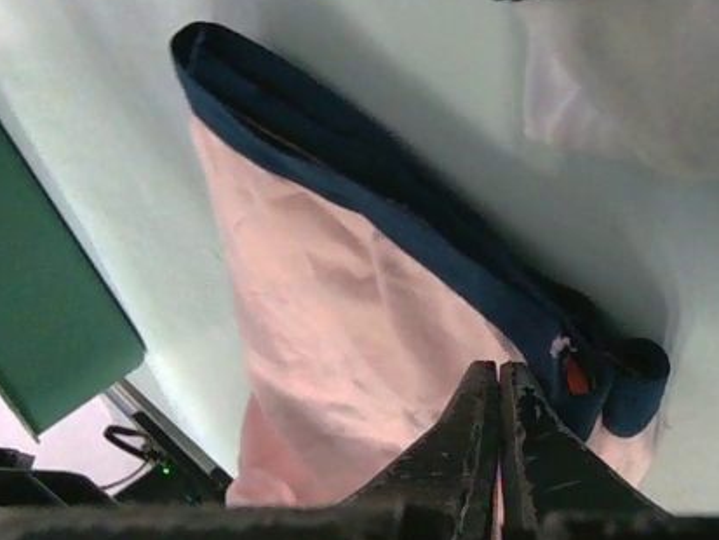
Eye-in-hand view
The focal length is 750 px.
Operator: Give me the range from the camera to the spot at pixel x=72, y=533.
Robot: 37 millimeters.
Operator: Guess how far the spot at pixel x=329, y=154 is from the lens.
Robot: 171 millimeters.
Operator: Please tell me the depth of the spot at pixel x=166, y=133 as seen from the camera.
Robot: 283 millimeters.
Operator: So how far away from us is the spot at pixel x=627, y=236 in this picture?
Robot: 123 millimeters.
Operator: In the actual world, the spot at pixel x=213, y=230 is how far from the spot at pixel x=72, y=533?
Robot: 265 millimeters.
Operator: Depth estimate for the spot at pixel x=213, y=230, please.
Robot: 298 millimeters.
